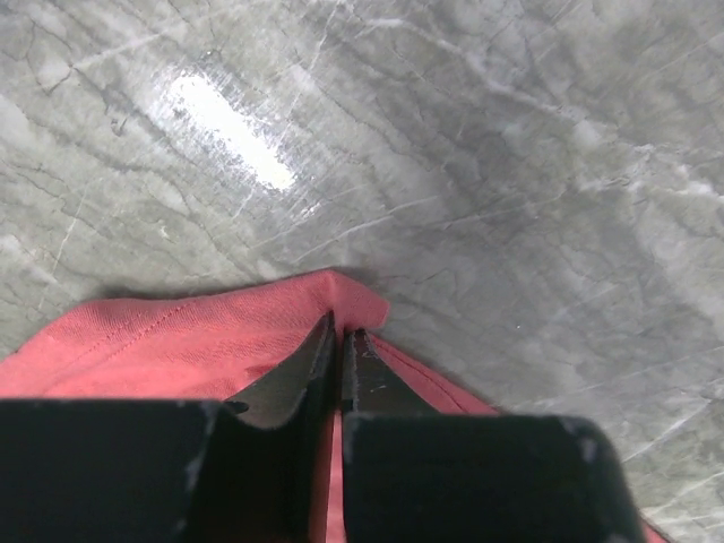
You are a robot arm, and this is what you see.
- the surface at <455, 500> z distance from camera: 30 mm
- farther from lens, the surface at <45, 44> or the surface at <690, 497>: The surface at <690, 497>
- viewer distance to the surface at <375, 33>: 110 mm
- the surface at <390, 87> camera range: 115 mm
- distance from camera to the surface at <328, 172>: 128 mm
